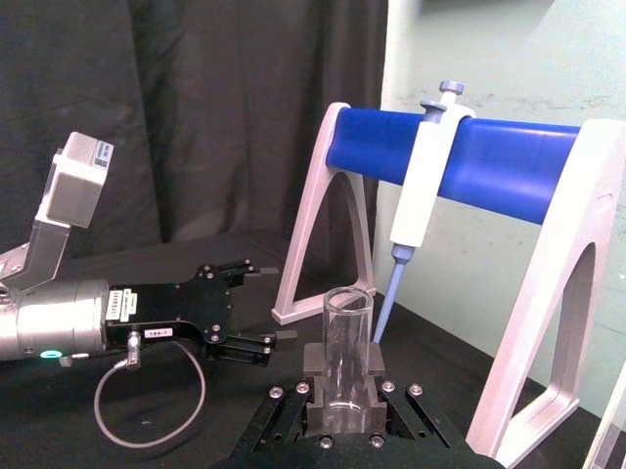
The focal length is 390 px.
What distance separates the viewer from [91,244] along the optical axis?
67.7cm

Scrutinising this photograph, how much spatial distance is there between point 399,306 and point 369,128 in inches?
11.37

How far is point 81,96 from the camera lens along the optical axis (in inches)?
23.05

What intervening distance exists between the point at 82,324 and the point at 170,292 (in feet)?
0.224

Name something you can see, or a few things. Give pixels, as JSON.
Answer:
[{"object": "test tube", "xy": [347, 337]}]

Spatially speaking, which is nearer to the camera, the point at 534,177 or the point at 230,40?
the point at 534,177

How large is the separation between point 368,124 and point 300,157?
16.33 inches

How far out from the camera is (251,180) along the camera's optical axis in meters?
0.795

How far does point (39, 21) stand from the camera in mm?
534

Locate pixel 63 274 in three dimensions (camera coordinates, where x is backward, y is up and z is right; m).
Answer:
(-0.609, -0.062, -0.398)

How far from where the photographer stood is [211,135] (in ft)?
2.375

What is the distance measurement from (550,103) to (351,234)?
0.482 meters

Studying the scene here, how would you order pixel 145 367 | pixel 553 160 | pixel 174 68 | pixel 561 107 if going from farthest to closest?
pixel 174 68
pixel 561 107
pixel 145 367
pixel 553 160

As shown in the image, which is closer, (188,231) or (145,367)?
(145,367)

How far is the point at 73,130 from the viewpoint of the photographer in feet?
1.952

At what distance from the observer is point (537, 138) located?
270 mm

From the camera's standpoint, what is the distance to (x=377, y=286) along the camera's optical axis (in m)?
1.030

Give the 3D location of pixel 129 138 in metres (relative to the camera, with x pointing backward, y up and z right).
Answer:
(-0.643, 0.163, -0.307)
